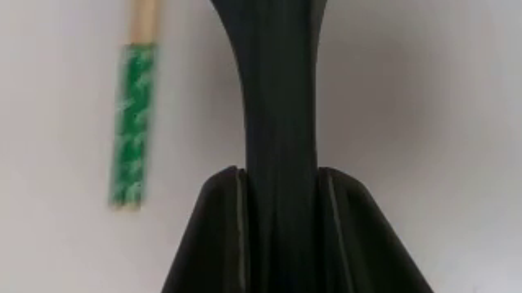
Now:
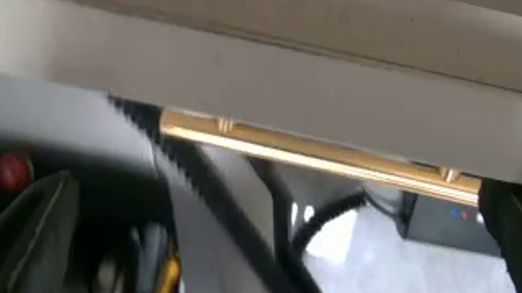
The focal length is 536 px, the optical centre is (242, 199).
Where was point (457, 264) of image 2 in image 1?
out of view
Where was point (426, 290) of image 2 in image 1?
out of view
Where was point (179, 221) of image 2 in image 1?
out of view
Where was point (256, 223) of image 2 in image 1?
out of view
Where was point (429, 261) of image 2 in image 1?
out of view
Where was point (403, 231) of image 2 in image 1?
out of view
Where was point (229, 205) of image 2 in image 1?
out of view
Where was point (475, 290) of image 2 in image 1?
out of view
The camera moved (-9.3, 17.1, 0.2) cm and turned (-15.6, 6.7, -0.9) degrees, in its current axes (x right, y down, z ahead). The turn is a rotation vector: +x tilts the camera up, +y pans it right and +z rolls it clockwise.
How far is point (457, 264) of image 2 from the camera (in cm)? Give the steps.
Match in image 1: out of view, so can't triangulate
Depth by eye ≈ 75.2 cm
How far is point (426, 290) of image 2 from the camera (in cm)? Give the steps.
Match in image 1: out of view, so can't triangulate
Depth by eye ≈ 78.1 cm
